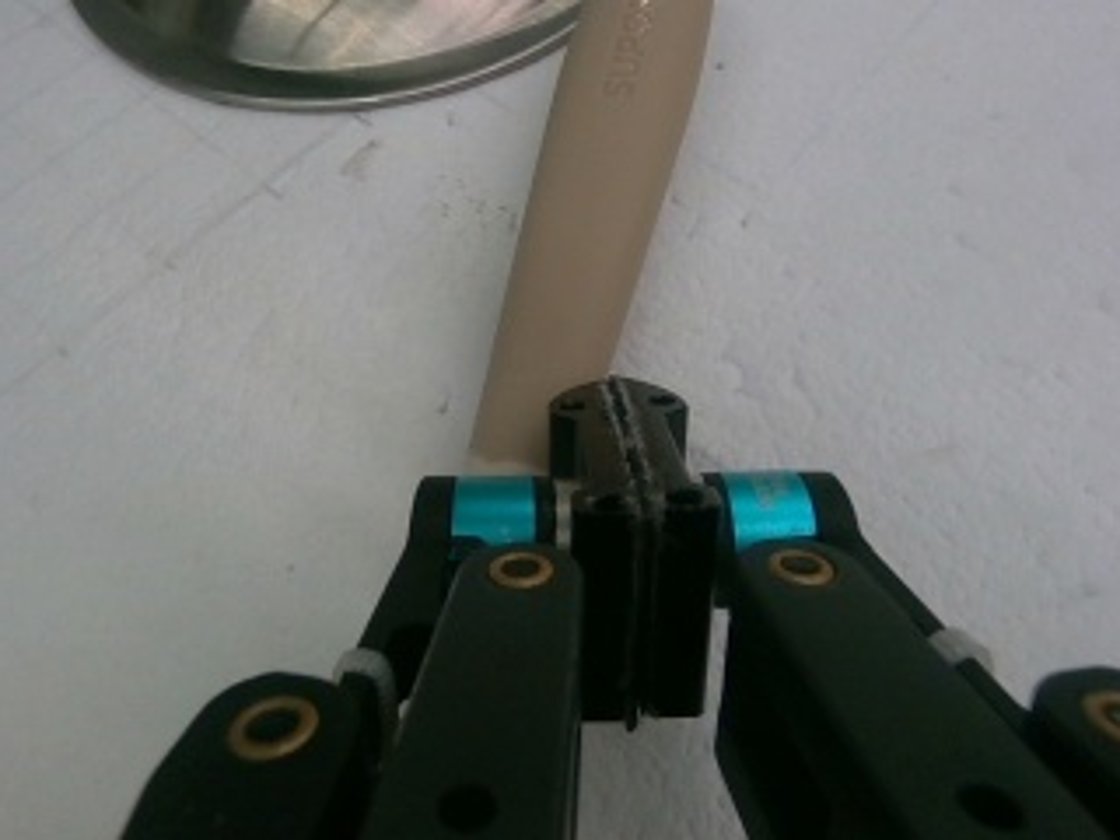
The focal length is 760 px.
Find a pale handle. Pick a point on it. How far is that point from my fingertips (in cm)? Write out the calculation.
Where the fingertips would meet: at (591, 463), depth ~ 11.2 cm
Pale handle: at (631, 61), depth ~ 12.2 cm
Forward = object depth - fingertip depth = 12.2 - 11.2 = 1.0 cm
Right of the fingertips ~ 0.7 cm
Down from the fingertips ~ -6.4 cm
Distance = sqrt(forward**2 + right**2 + down**2) = sqrt(1.0**2 + 0.7**2 + (-6.4)**2) = 6.5 cm
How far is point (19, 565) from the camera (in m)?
0.12
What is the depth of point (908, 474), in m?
0.12
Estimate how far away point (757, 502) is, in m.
0.08
